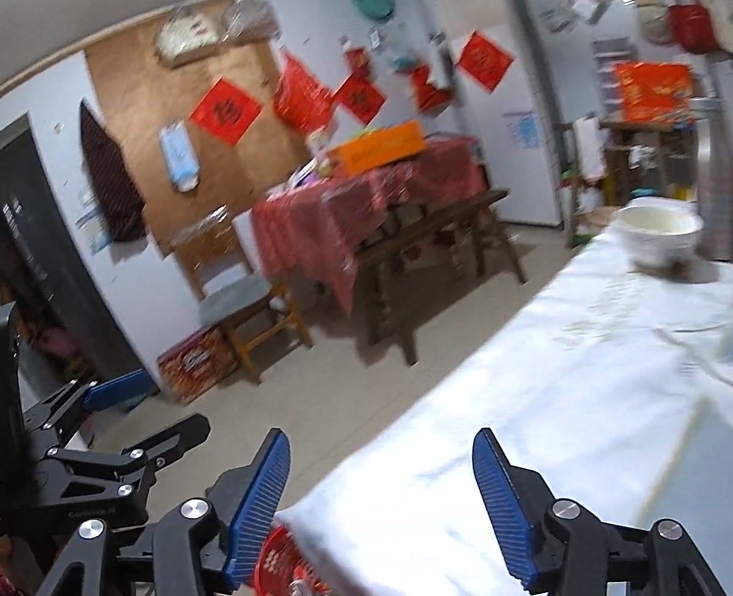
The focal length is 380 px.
Prompt: is the white-clothed table seen at (563, 413) behind point (678, 443) depth-wise
Response: Yes.

Prompt: Which is at less depth: point (435, 128) or point (398, 177)?
Response: Of point (435, 128) and point (398, 177), the lower depth value goes to point (398, 177).

Prompt: Depth of point (316, 340) from the viewer? Roughly is fine.
Response: From the lens, point (316, 340) is about 2.0 meters away.

